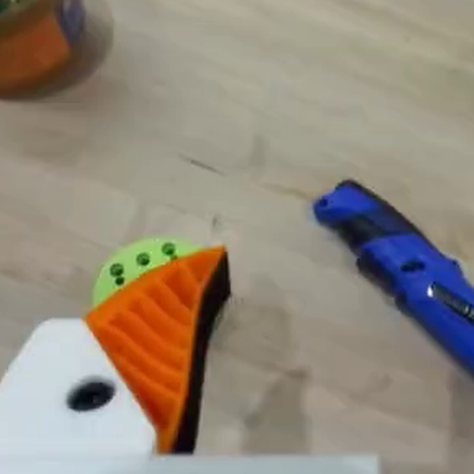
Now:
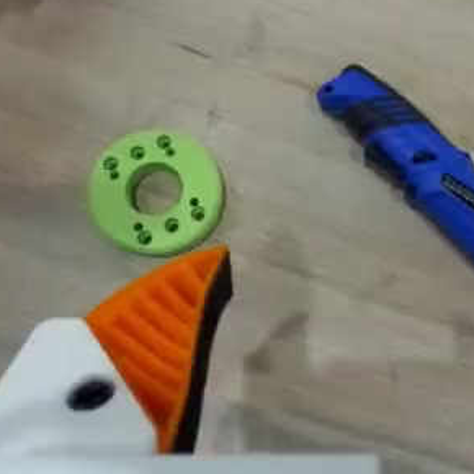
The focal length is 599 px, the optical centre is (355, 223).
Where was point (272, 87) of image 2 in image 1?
[272, 198]
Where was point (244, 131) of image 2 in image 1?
[245, 239]
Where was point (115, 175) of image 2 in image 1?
[120, 281]
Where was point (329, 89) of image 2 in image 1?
[325, 202]
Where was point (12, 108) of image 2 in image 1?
[26, 217]
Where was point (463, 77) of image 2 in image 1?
[451, 189]
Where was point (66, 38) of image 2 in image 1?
[82, 152]
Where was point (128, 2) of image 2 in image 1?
[141, 120]
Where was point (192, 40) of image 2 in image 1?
[199, 154]
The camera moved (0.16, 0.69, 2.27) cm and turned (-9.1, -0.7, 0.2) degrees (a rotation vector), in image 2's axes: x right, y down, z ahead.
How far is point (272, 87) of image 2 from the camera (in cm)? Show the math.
Match in image 1: (272, 198)
Lens distortion: small
Corrected for the turn = (272, 198) rotated by (9.1, 0.7, -0.2) degrees = (278, 102)
Disparity in y = 102 - 87 = 15 px
Pixels from centre = 102 - 223 = -121 px
Depth = (focal length * move down - pixels from centre * move ahead) / disparity = (599 * 0.69 - (-121) * 2.27) / 15 = (413.31 - (-274.67)) / 15 = 687.98 / 15 = 45.9 cm
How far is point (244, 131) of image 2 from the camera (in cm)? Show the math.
Match in image 1: (245, 239)
Lens distortion: small
Corrected for the turn = (245, 239) rotated by (9.1, 0.7, -0.2) degrees = (252, 144)
Disparity in y = 144 - 131 = 13 px
Pixels from centre = 144 - 223 = -79 px
Depth = (focal length * move down - pixels from centre * move ahead) / disparity = (599 * 0.69 - (-79) * 2.27) / 13 = (413.31 - (-179.33)) / 13 = 592.64 / 13 = 45.6 cm
